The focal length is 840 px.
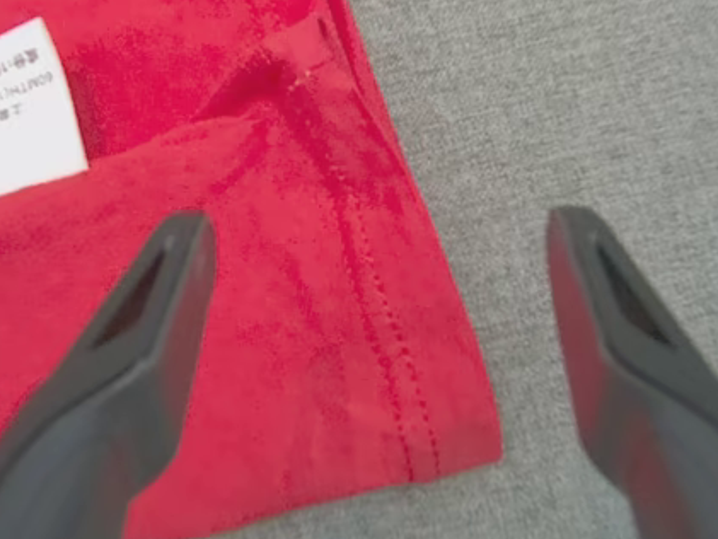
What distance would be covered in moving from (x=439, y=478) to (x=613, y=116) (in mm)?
77

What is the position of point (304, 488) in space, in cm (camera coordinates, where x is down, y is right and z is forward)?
(3.8, -0.9, 15.4)

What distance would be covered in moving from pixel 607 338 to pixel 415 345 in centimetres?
6.3

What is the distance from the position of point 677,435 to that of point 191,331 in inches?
2.07

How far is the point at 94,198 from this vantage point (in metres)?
0.16

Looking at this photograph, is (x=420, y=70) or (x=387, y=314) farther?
(x=420, y=70)

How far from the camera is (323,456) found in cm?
15.3

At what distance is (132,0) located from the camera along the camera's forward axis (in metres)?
0.18

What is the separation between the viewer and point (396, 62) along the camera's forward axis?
173 millimetres

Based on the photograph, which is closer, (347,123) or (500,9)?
(347,123)

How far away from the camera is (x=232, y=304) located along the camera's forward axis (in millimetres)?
155

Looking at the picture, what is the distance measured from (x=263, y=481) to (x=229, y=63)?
81 mm

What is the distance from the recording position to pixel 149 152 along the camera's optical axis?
6.31 inches

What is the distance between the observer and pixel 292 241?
0.509 ft

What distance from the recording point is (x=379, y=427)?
15.1cm

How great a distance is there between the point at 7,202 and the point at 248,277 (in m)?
0.05

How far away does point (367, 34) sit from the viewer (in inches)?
6.85

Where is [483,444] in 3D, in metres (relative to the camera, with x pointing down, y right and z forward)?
(0.030, 0.022, 0.150)

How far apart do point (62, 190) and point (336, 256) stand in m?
0.06

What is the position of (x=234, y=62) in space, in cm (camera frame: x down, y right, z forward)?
(-4.2, -2.5, 16.9)
